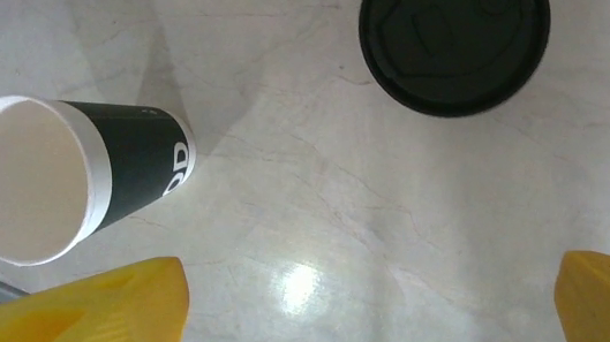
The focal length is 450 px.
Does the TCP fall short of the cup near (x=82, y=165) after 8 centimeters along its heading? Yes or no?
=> Yes
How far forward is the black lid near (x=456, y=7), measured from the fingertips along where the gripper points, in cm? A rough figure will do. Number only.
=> 13
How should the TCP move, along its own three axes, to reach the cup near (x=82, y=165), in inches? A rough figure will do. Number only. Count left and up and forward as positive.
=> +6, -2, +5
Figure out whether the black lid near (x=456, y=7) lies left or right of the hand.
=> right
